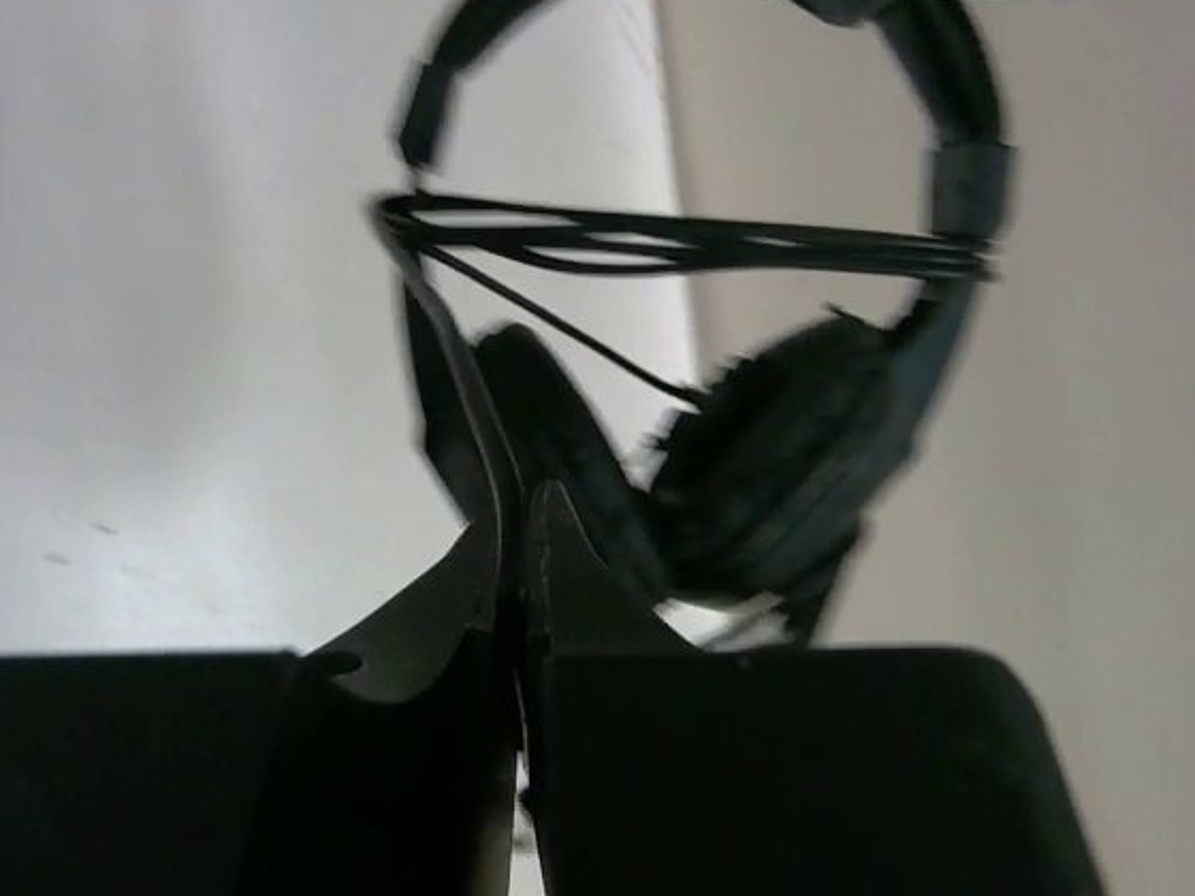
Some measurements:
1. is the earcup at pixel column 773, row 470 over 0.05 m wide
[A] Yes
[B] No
[A] Yes
